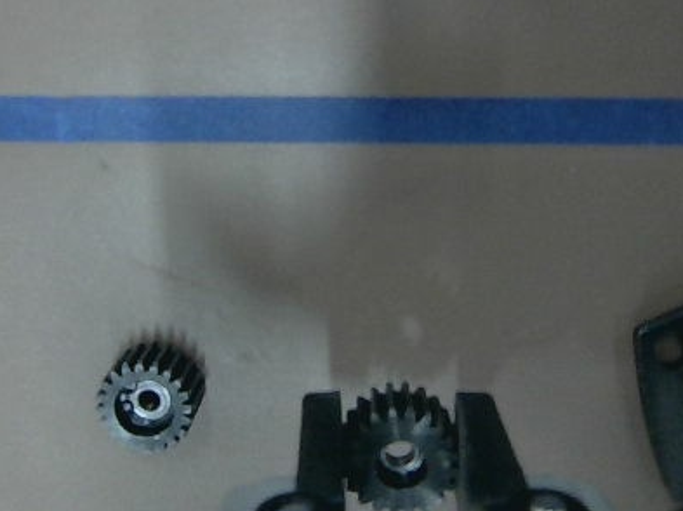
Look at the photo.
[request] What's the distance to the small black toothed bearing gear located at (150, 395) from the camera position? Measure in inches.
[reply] 7.1 in.
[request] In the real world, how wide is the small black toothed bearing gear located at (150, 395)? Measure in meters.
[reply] 0.021 m.
